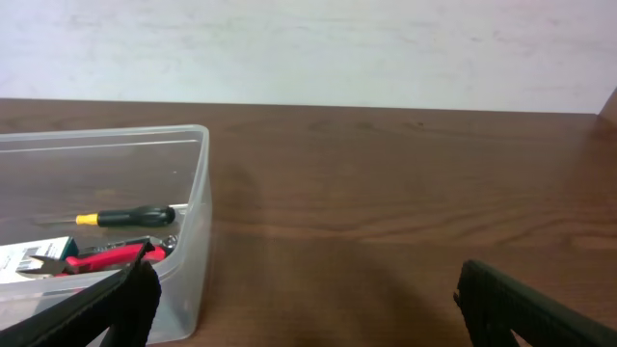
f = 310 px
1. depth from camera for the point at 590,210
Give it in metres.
I'd say 0.370 metres.
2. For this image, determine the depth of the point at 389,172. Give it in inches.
Roughly 17.0 inches from the viewpoint.
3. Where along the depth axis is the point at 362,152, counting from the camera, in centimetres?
47.3 centimetres, roughly.
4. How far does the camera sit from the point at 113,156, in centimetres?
The point at 113,156 sits about 31.7 centimetres away.
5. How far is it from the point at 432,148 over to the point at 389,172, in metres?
Looks like 0.101 metres.
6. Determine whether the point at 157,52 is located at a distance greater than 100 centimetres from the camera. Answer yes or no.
No.
